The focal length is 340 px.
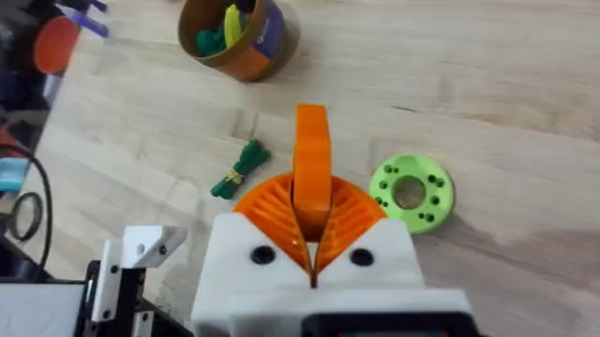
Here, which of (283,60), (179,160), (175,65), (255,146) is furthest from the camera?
(175,65)

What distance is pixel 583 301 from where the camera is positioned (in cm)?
30.6

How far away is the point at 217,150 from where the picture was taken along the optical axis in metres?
0.540

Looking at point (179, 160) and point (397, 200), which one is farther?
point (179, 160)

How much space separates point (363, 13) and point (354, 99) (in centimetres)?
12.7

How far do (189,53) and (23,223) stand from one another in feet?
1.886

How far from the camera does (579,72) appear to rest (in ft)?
1.136

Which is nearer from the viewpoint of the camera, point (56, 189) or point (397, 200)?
point (397, 200)

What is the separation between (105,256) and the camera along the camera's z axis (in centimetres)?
31.9

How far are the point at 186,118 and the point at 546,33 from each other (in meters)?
0.515

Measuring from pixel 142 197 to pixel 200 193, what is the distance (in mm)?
131

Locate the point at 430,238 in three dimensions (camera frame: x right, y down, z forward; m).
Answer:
(0.138, 0.082, 0.374)

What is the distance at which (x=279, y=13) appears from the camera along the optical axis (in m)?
0.478

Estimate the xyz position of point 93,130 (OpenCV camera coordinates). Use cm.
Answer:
(-43.1, -6.7, 70.0)

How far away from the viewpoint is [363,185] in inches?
16.59

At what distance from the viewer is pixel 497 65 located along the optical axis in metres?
0.383

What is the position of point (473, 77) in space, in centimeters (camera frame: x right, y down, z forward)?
(19.3, -9.9, 39.1)

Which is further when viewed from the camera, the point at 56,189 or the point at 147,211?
the point at 56,189

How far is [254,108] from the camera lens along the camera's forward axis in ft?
1.721

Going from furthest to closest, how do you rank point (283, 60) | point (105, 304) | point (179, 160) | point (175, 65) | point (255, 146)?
point (175, 65) > point (179, 160) > point (283, 60) > point (255, 146) > point (105, 304)

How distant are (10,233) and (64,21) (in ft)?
1.732

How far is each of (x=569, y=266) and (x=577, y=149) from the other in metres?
0.113

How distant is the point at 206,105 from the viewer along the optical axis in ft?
1.874
